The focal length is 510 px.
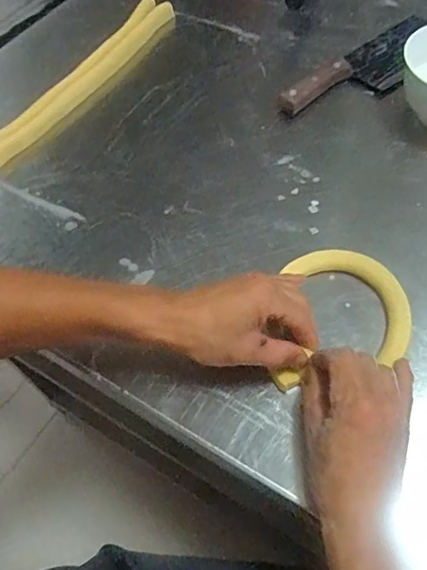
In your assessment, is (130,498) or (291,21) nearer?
(291,21)

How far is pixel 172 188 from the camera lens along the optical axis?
2.027 feet

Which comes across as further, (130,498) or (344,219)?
(130,498)

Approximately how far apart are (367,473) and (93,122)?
0.560 m

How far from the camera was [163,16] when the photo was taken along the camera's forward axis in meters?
0.810

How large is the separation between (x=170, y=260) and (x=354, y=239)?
20.1 cm

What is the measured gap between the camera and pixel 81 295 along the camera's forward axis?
0.405m

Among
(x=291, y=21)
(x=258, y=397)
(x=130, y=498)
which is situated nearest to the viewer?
(x=258, y=397)

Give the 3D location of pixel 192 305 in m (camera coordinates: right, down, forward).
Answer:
(-0.016, 0.017, 0.408)

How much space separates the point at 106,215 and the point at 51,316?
0.724 feet

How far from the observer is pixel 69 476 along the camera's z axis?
48.91 inches

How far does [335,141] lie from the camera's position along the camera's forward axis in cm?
64.4

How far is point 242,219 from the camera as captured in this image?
1.893 ft

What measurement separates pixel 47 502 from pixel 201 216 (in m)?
0.934

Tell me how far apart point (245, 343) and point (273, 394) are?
76 millimetres

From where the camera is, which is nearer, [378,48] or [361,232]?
[361,232]

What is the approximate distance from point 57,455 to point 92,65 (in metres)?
0.946

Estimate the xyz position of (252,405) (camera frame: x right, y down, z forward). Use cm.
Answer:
(3.4, 10.7, 44.9)

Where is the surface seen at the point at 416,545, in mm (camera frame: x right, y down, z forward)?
(155, 199, 379)

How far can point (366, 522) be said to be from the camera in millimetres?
338

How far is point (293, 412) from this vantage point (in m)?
0.447

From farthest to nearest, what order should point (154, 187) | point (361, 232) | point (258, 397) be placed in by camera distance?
point (154, 187) > point (361, 232) > point (258, 397)

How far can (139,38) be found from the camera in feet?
2.530
